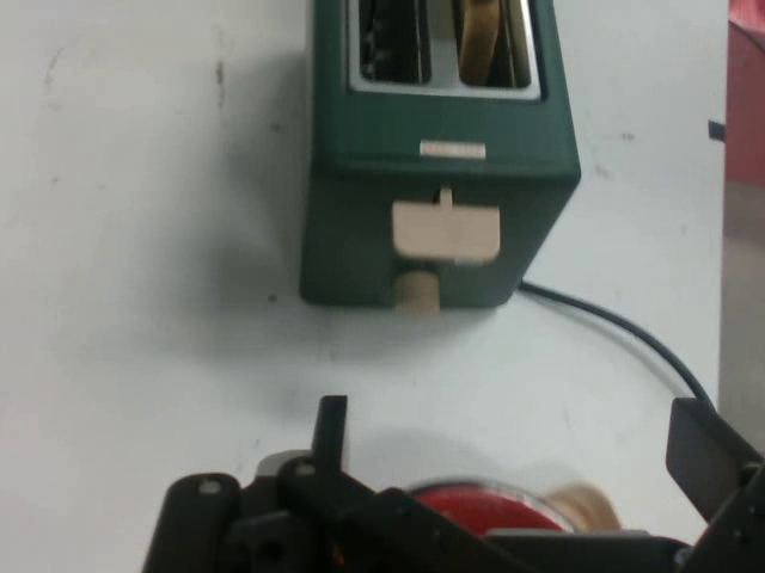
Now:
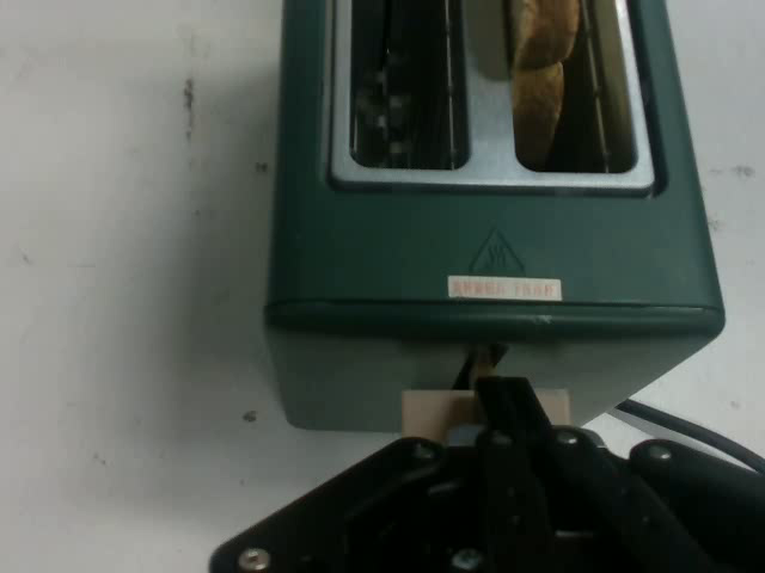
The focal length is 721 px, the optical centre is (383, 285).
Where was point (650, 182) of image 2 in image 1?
[538, 95]
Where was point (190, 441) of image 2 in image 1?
[229, 311]
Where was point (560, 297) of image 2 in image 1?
[484, 155]
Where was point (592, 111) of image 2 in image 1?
[507, 62]
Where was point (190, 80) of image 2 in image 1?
[221, 64]
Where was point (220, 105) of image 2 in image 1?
[243, 83]
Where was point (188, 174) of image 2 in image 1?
[220, 131]
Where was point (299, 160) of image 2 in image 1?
[329, 78]
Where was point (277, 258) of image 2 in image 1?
[317, 132]
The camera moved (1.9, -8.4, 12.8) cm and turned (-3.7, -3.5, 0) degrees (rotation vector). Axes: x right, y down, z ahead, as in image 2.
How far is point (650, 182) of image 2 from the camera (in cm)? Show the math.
In image 1: (538, 95)
Lens distortion: small
Corrected for the turn = (538, 95) rotated by (3.7, 3.5, 0) degrees = (588, 41)
Shift in y = 41 − 182 = -141 px
Pixels from centre = 41 − 285 = -244 px
Depth = (focal length × move down − pixels from centre × move ahead) ÷ shift = (721 × (-8.4) − (-244) × 12.8) ÷ (-141) = (-6056.4 − (-3123.2)) ÷ (-141) = -2933.2 ÷ (-141) = 20.8 cm
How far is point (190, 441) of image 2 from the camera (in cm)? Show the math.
In image 1: (229, 311)
Lens distortion: small
Corrected for the turn = (229, 311) rotated by (3.7, 3.5, 0) degrees = (275, 264)
Shift in y = 264 − 441 = -177 px
Pixels from centre = 264 − 285 = -21 px
Depth = (focal length × move down − pixels from centre × move ahead) ÷ shift = (721 × (-8.4) − (-21) × 12.8) ÷ (-177) = (-6056.4 − (-268.8)) ÷ (-177) = -5787.6 ÷ (-177) = 32.7 cm
